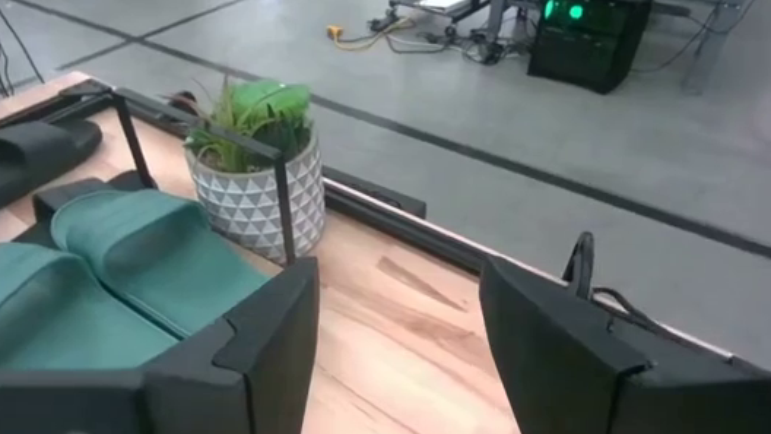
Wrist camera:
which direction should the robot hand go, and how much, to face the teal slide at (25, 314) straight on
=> left: 25.8 centimetres / down: 15.4 centimetres
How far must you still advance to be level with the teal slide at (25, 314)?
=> 20.0 centimetres
